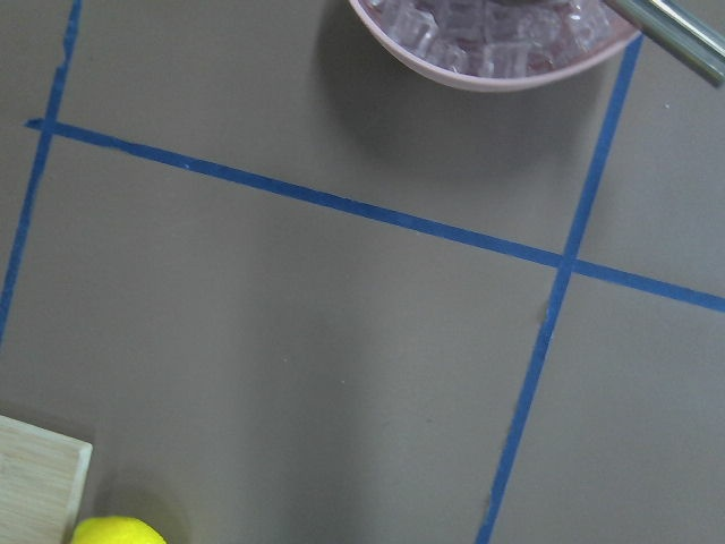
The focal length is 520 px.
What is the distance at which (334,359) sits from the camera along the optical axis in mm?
393

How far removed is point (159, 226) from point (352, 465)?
0.233 meters

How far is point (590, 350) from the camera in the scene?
0.379 meters

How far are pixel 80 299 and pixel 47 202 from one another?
0.079m

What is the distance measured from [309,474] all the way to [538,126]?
0.307 metres

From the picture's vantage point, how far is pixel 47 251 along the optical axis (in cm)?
40.4

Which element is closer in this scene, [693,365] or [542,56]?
[542,56]

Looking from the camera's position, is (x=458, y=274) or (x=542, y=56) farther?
(x=458, y=274)

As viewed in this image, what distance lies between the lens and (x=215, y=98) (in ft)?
1.279

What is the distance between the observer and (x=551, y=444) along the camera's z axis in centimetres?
38.5

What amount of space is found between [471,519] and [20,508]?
35.1 cm

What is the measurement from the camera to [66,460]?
0.407 metres

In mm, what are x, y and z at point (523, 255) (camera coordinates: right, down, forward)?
(116, -11, 379)

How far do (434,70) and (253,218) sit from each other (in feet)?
0.571

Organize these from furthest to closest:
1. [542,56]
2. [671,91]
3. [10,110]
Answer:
[10,110] > [671,91] > [542,56]

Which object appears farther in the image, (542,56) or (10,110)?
(10,110)

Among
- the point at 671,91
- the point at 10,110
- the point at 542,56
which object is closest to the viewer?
the point at 542,56

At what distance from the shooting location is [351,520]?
0.398 meters

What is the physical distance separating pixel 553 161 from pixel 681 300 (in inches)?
5.32

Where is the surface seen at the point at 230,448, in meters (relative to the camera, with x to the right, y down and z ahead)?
(-0.102, 0.136, 0.401)

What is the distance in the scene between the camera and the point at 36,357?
16.06 inches

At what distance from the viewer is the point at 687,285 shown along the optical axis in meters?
0.372

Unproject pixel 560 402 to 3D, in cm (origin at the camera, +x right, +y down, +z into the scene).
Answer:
(14.3, 9.7, 38.3)
